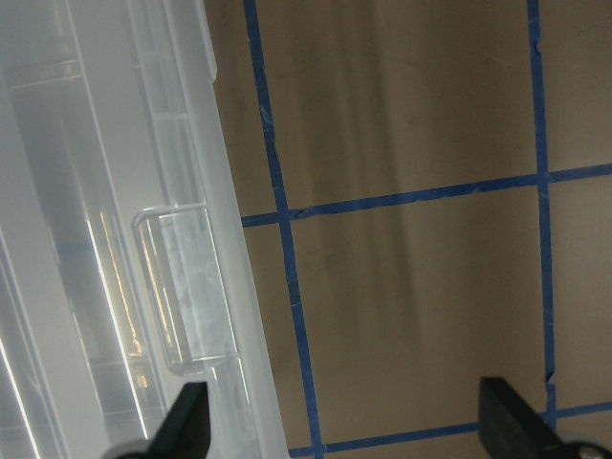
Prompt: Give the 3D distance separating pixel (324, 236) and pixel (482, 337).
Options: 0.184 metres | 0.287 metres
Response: 0.184 metres

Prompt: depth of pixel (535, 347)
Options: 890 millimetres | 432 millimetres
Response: 432 millimetres

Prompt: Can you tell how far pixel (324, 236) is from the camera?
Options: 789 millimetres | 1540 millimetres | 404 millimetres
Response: 404 millimetres

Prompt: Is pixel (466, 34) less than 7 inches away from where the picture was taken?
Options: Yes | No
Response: No

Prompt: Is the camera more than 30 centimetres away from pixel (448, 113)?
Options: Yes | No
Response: Yes

